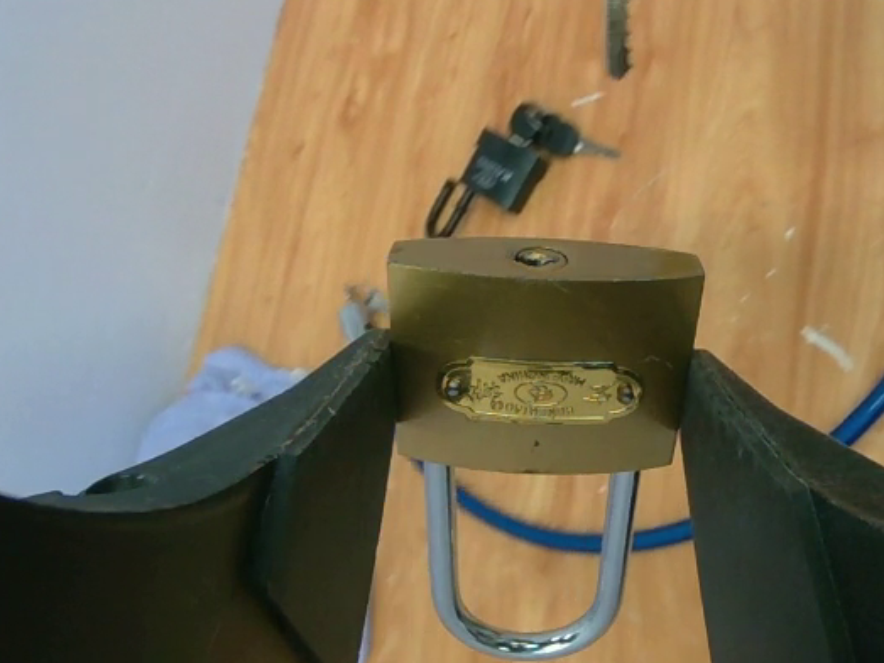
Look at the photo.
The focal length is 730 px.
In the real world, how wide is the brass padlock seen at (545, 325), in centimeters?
5.3
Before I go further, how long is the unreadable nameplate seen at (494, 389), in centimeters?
3.6
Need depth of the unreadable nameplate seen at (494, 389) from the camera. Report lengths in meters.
0.132
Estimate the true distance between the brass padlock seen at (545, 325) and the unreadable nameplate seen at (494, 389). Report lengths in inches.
0.6
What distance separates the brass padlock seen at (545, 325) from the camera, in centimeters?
12.7
